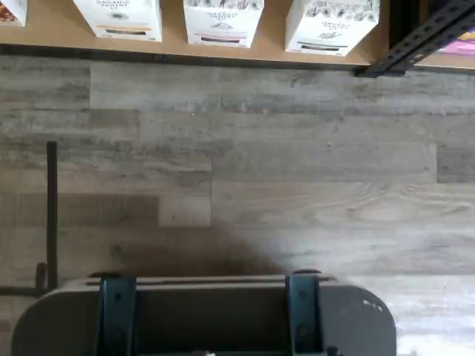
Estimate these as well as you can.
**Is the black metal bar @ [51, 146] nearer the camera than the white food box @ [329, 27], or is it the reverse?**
white food box

